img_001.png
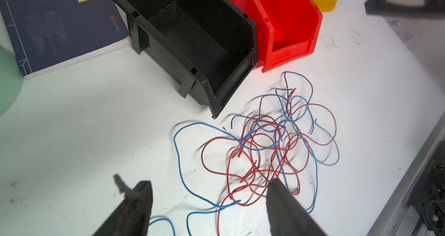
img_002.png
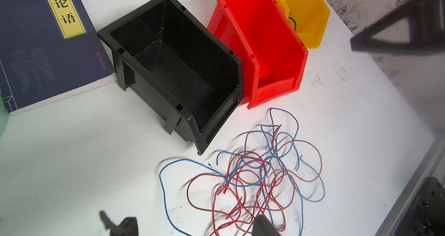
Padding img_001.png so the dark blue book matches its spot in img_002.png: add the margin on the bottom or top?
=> top
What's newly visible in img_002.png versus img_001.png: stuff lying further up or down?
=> up
